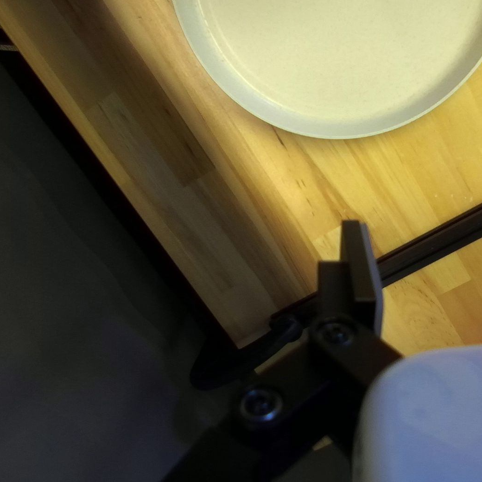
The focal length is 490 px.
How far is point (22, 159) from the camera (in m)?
0.480
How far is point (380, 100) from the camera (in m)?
0.391
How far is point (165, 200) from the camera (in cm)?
43.5
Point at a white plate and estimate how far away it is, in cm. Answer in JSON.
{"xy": [338, 57], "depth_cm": 38.2}
